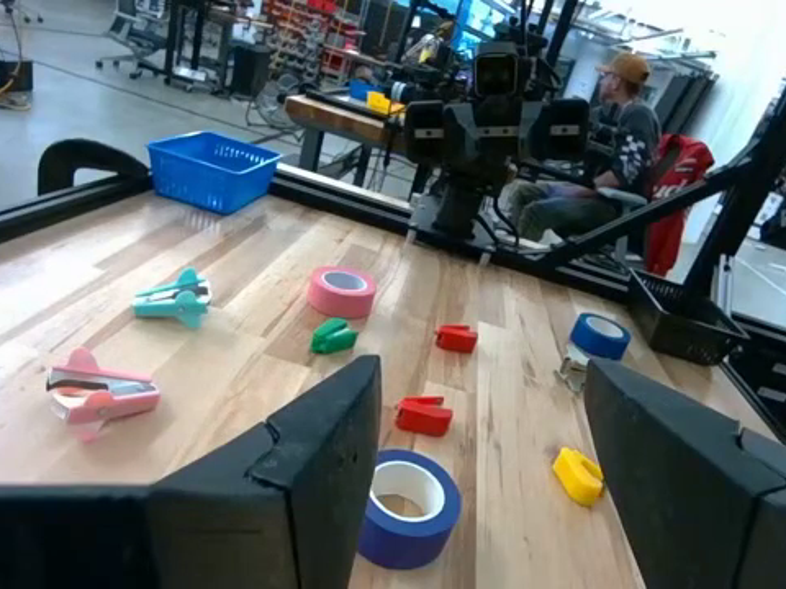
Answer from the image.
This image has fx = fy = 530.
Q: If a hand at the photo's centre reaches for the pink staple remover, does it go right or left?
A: Left
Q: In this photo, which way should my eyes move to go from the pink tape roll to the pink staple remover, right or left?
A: Left
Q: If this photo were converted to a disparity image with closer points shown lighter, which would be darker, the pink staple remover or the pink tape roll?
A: The pink tape roll
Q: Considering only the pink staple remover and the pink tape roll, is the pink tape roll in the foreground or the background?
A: The background
